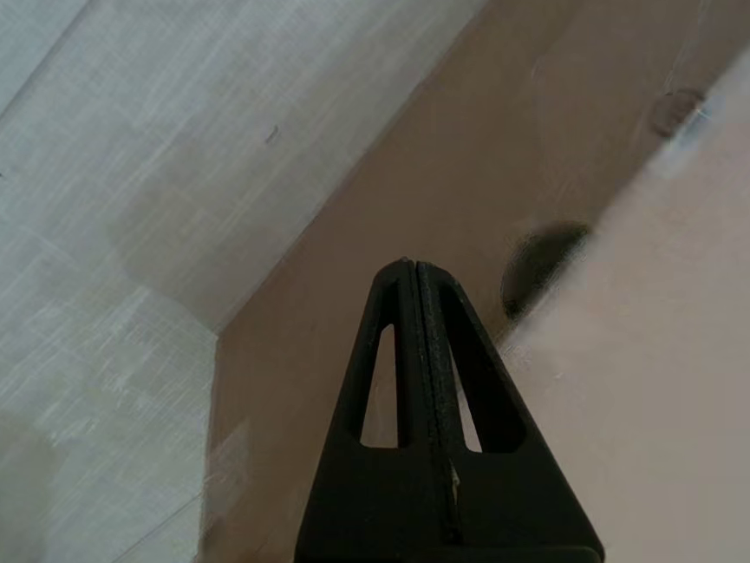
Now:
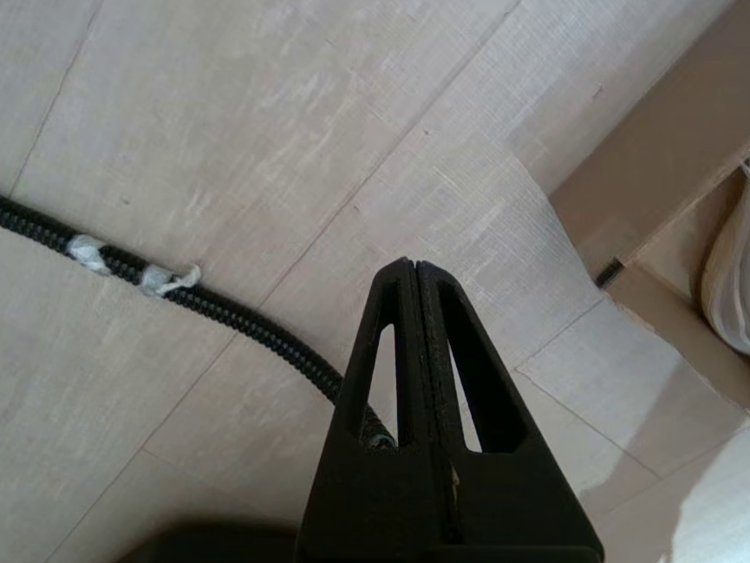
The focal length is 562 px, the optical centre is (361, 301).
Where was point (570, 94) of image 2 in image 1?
[230, 135]
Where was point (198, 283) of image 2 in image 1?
out of view
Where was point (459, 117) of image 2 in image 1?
[50, 154]
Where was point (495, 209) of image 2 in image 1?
[140, 291]
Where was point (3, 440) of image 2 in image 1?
out of view
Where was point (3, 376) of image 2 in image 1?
out of view
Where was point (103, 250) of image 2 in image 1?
out of view
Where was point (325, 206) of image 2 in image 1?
out of view
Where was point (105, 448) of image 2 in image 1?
out of view
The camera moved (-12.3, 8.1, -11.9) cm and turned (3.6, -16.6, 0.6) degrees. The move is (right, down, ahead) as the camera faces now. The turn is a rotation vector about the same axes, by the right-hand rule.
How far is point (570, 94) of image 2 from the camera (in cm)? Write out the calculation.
In image 1: (230, 135)
Lens distortion: small
Without the rotation = (230, 135) rotated by (-3.6, 16.6, -0.6) degrees = (394, 177)
Parallax in x = 394 − 570 = -176 px
Pixels from centre = 394 − 361 = 33 px
Depth = (focal length × move right − pixels from centre × move ahead) / parallax = (562 × (-12.3) − 33 × (-11.9)) / (-176) = (-6912.6 − (-392.7)) / (-176) = -6519.9 / (-176) = 37.0 cm
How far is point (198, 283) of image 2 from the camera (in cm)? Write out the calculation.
In image 1: out of view, so can't triangulate
Estimated depth ≈ 46.3 cm
